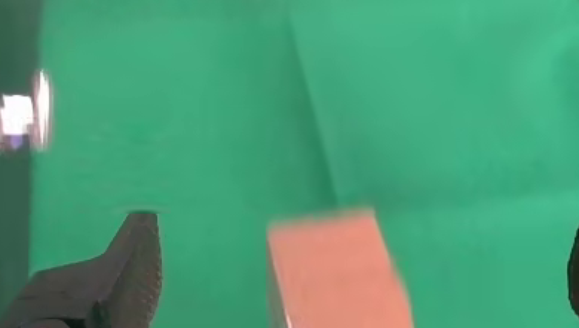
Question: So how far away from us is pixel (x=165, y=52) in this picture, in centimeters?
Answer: 70.4

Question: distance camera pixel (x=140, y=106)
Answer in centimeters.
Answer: 66.7

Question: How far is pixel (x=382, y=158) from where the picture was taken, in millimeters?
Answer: 610

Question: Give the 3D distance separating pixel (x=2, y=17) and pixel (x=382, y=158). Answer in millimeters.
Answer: 465

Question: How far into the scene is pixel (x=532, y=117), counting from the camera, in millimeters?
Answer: 623

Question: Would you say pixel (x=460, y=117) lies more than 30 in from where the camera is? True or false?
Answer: False

